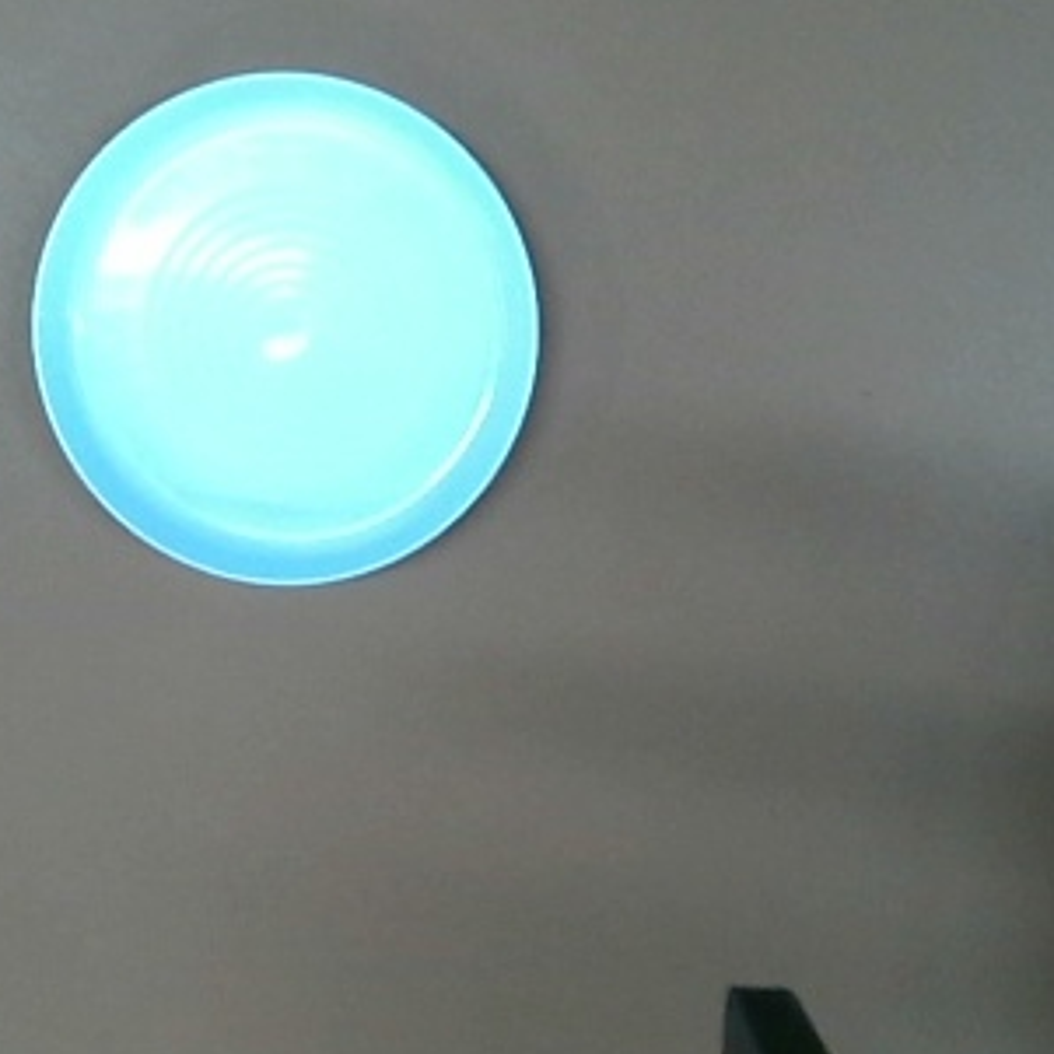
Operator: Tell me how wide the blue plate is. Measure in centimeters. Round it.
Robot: Approximately 18 cm
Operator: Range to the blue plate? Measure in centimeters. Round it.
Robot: Approximately 51 cm
